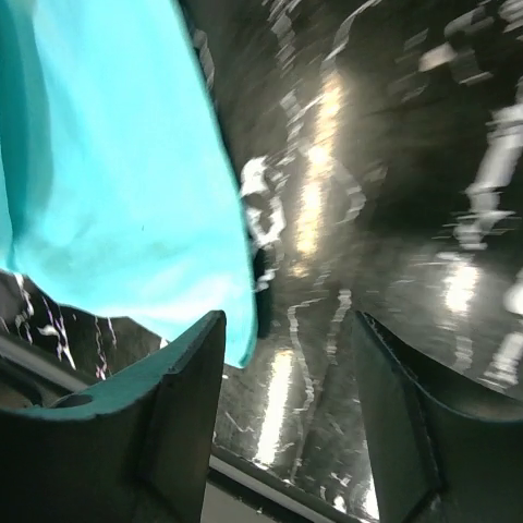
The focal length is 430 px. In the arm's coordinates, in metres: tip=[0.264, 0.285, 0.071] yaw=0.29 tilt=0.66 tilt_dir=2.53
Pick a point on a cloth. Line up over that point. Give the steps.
Cloth: pixel (97, 193)
Going straight down, the gripper lands at: (344, 265)
Error right in the image ≈ -0.147 m
Error up in the image ≈ 0.024 m
Image right, in the arm's axes = (cos(yaw), sin(yaw)) = (cos(0.29), sin(0.29)) = (0.958, 0.286)
Image up, in the arm's axes = (-sin(yaw), cos(yaw)) = (-0.286, 0.958)
Move = error right × image right + error up × image up = -0.147 × (0.958, 0.286) + 0.024 × (-0.286, 0.958) = (-0.148, -0.019) m
New position = tip + move = (0.264, 0.285) + (-0.148, -0.019) = (0.116, 0.266) m
Distance to move = √((-0.148)² + (-0.019)²) = 0.149 m
Lined up before the move (within 0.02 m)? 0.149 ≥ 0.02, so no
